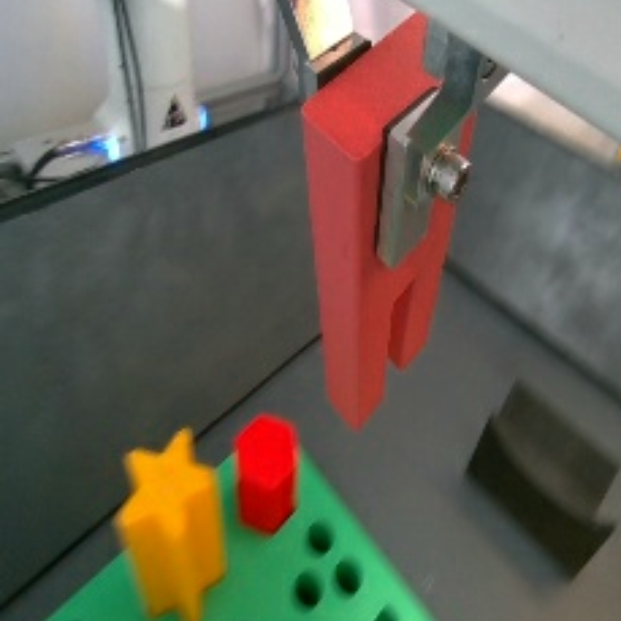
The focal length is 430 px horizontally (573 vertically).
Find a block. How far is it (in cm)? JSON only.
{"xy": [169, 527], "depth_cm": 23.3}
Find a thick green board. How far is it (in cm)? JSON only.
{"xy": [321, 576], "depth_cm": 32.5}
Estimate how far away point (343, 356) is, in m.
0.188
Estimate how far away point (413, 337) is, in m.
0.228
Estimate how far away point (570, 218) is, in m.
0.600
